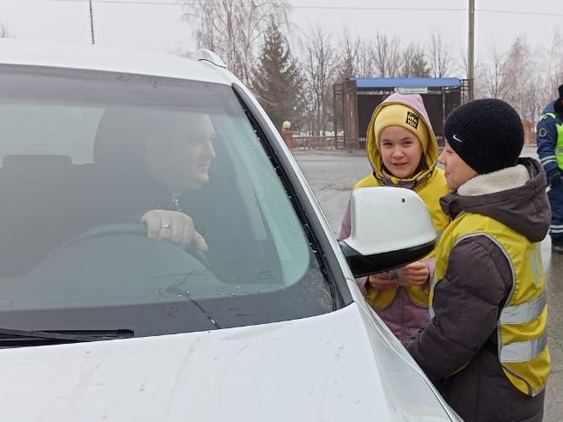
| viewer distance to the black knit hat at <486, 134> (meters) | 3.08 |
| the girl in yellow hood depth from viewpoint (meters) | 3.60 |
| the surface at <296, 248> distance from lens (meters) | 2.70 |
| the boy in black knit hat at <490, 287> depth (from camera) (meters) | 2.96 |
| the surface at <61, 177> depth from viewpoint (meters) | 2.72 |
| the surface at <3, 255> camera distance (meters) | 2.57 |
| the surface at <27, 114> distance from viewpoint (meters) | 2.77 |
